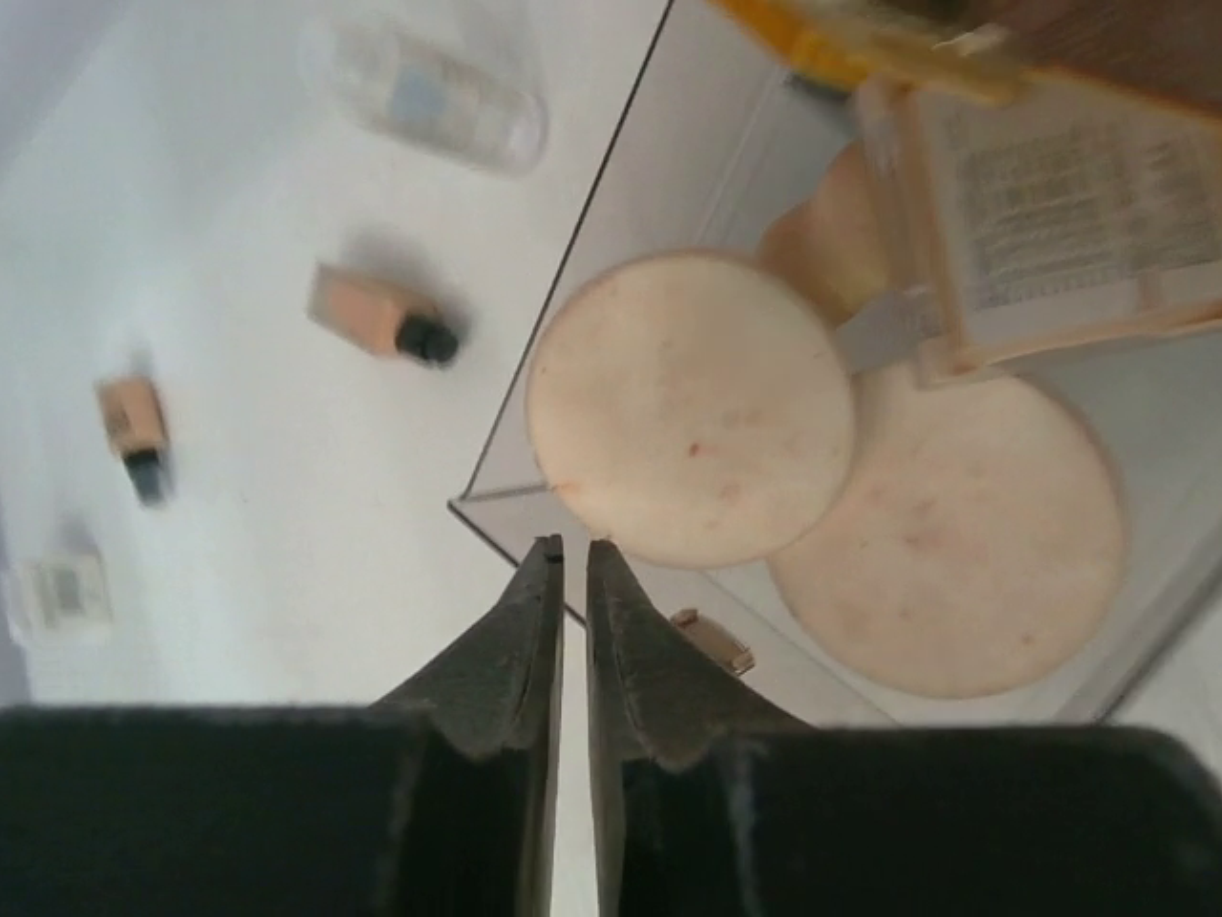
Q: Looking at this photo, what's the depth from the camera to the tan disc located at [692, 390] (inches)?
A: around 8.1 inches
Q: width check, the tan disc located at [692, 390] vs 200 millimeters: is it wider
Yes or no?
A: no
